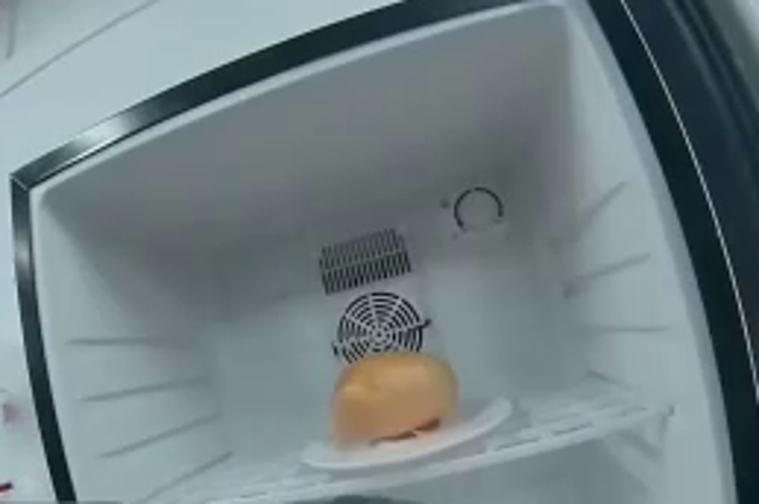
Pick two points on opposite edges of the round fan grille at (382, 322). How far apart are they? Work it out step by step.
Real size ≈ 8.1 cm
Endpoints: (338, 330), (421, 316)
Apparent size = √((421 − 338)² + (330 − 316)²) = 84 px
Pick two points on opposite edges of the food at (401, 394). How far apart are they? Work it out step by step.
Real size ≈ 8.4 cm
Endpoints: (332, 404), (454, 387)
Apparent size = √((454 − 332)² + (404 − 387)²) = 123 px
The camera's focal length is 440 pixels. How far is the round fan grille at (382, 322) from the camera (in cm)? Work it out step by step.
Depth = focal length × real size / apparent size = 440 × 8.1 / 84 = 42.4 cm
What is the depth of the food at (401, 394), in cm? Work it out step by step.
Depth = focal length × real size / apparent size = 440 × 8.4 / 123 = 30.0 cm
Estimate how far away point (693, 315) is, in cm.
18.7
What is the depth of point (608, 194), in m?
0.24
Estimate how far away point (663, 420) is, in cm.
22.9
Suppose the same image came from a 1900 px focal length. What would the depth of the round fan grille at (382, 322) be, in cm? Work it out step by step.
Depth = focal length × real size / apparent size = 1900 × 8.1 / 84 = 183.2 cm
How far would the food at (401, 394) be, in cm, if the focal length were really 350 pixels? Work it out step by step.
Depth = focal length × real size / apparent size = 350 × 8.4 / 123 = 23.9 cm
